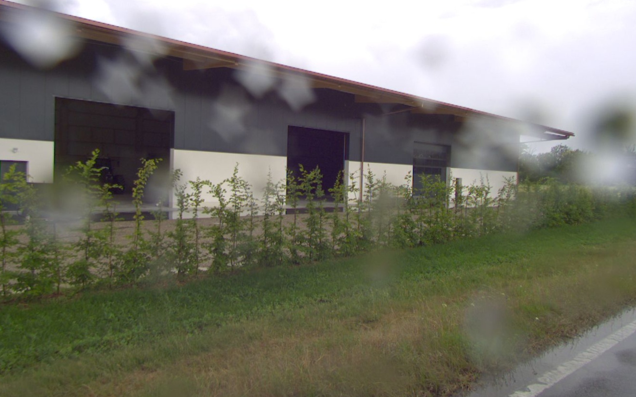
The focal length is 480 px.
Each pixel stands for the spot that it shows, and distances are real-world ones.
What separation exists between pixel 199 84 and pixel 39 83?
26.9 ft

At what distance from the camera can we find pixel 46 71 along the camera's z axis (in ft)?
66.3

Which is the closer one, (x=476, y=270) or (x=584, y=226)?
(x=476, y=270)

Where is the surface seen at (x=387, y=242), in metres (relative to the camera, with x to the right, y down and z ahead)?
(1.61, 1.00, 11.35)

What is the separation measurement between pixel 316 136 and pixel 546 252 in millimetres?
51161

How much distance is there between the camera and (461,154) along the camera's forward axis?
149 feet

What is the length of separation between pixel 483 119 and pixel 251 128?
23609 millimetres

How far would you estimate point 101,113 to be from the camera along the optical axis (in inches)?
1687

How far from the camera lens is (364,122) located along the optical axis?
1394 inches

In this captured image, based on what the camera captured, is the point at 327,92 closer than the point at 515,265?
No

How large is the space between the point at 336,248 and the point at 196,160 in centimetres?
1742

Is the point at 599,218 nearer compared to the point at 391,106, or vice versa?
the point at 599,218

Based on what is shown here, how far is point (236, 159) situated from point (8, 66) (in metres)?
12.3

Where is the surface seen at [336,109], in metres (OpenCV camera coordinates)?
(1.26, -6.01, 33.44)

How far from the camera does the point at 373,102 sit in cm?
3615

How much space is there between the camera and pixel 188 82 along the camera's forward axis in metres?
25.2

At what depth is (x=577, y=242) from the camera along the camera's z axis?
15.3 metres

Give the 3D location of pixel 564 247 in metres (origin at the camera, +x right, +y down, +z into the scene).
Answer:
(7.00, 1.33, 14.23)

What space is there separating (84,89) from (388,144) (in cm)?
2306

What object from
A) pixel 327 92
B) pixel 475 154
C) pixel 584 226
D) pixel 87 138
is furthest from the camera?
pixel 475 154

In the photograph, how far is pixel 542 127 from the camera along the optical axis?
46.1 meters

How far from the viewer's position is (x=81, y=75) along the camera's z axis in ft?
69.7

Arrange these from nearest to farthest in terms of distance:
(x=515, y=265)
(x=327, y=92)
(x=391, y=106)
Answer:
(x=515, y=265), (x=327, y=92), (x=391, y=106)
